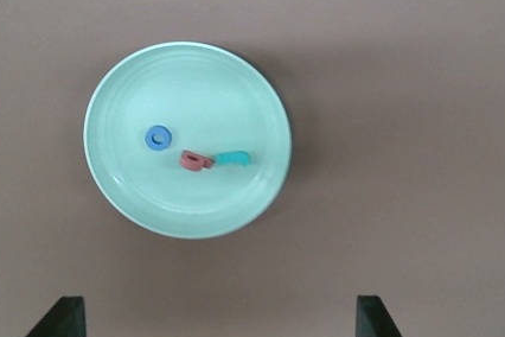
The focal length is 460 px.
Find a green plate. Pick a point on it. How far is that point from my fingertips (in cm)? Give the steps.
Where the fingertips would meet: at (222, 306), depth ≈ 16.4 cm
Green plate: at (191, 88), depth ≈ 44.5 cm
Forward = object depth - fingertip depth = 44.5 - 16.4 = 28.1 cm
Right of the fingertips ≈ -4.8 cm
Down from the fingertips ≈ -10.5 cm
Straight-line distance = √(forward² + right² + down²) = √(28.1² + (-4.8)² + (-10.5)²) = 30.4 cm
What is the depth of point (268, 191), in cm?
45.7
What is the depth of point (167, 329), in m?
0.534
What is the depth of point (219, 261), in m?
0.507
